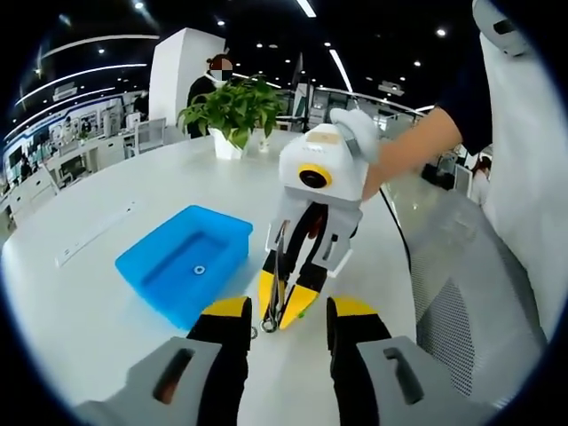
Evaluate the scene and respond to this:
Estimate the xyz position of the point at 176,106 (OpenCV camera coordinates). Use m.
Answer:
(-1.752, -1.681, 2.207)

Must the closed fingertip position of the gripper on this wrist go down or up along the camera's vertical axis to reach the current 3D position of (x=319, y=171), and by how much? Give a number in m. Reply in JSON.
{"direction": "up", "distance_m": 0.089}

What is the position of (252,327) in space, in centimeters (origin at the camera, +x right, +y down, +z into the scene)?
(-3.9, 12.4, 17.8)

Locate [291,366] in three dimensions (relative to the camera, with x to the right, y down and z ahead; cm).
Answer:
(0.4, 15.2, 14.1)

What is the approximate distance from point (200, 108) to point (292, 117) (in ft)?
4.923

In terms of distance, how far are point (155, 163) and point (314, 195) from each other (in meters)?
0.749

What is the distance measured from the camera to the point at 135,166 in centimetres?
58.4

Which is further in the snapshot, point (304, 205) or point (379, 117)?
point (379, 117)

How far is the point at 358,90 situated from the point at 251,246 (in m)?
6.303

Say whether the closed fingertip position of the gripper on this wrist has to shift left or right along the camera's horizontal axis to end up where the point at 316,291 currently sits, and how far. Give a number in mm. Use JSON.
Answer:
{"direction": "right", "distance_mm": 21}

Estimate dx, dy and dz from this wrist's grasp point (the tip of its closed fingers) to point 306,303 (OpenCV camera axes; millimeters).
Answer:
(12, 17, 30)

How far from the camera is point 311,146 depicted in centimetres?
12.8

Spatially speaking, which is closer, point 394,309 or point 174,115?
point 394,309

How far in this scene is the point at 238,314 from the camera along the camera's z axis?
8.3 cm

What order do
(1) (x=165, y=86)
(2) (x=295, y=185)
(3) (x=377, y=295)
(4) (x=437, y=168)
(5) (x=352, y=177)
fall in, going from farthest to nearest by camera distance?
(4) (x=437, y=168) → (1) (x=165, y=86) → (3) (x=377, y=295) → (2) (x=295, y=185) → (5) (x=352, y=177)

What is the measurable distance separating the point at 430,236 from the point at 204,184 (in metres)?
0.561

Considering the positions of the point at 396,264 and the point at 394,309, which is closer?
the point at 394,309

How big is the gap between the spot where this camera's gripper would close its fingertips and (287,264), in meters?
0.057

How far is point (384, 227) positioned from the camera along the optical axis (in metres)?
0.386

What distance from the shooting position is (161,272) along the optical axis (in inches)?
8.35

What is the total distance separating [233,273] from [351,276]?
0.169 meters

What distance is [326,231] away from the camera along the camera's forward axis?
0.169 m

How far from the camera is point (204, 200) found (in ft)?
1.320

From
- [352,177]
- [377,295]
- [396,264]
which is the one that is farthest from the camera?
[396,264]

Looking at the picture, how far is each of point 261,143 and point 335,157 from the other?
75.5 cm

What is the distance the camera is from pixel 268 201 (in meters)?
0.428

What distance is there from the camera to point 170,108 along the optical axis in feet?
7.309
